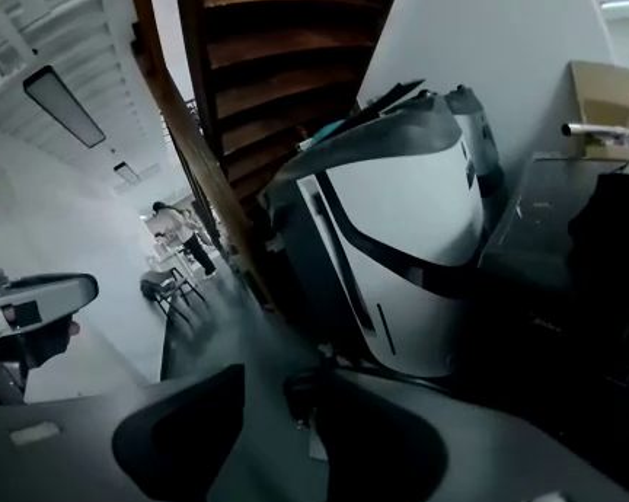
| the spot at (430, 345) camera range | 637 millimeters |
| the spot at (136, 198) camera range | 2973 millimeters |
| the spot at (200, 134) camera range | 1190 millimeters |
| the spot at (224, 331) camera range | 2002 millimeters |
| the spot at (478, 169) camera range | 908 millimeters |
| the spot at (176, 125) camera range | 1125 millimeters |
| the spot at (224, 331) distance from the spot at (176, 125) | 1833 millimeters |
